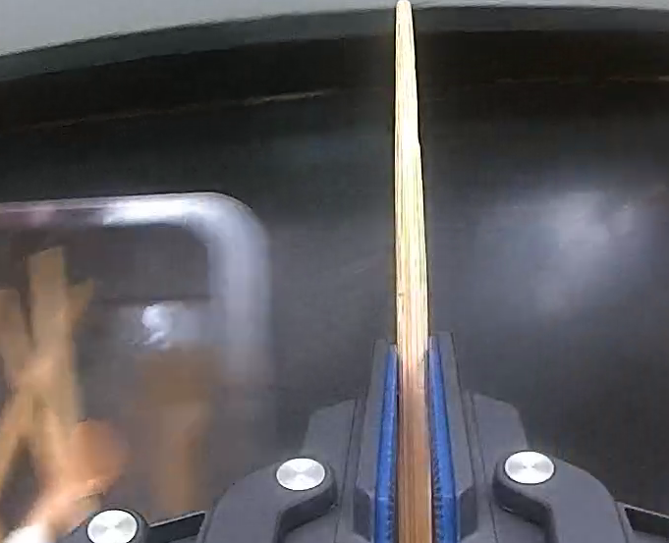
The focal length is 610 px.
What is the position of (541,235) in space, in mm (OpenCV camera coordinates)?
(96, -16, 268)

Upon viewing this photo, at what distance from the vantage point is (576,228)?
26.9 cm

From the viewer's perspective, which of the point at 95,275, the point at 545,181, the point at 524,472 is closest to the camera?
the point at 524,472

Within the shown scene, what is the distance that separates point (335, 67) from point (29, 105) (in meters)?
0.164

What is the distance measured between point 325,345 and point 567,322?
0.105 m

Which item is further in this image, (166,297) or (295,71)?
(295,71)

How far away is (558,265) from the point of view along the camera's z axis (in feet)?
0.856

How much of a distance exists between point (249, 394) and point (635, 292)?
17.8cm

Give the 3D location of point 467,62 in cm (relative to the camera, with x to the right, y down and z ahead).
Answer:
(6.8, -10.8, 29.2)

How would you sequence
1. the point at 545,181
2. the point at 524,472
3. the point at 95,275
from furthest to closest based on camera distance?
the point at 545,181 → the point at 95,275 → the point at 524,472

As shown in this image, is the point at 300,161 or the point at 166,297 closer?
the point at 166,297

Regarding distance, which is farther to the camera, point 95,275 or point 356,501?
point 95,275

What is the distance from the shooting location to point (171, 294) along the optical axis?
24.9 cm

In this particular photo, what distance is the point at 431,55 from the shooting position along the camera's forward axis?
0.941 ft

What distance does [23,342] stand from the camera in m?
0.240

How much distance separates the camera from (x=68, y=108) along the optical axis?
11.28 inches

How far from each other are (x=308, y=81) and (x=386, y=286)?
0.114 meters

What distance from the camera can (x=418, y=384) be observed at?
0.382 ft

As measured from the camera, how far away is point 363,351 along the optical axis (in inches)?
9.67

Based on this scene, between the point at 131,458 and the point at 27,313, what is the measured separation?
0.081 m

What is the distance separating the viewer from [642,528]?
0.071m

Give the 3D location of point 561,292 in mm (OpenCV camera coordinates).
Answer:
(101, 11, 256)

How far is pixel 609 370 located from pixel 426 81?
6.77 inches
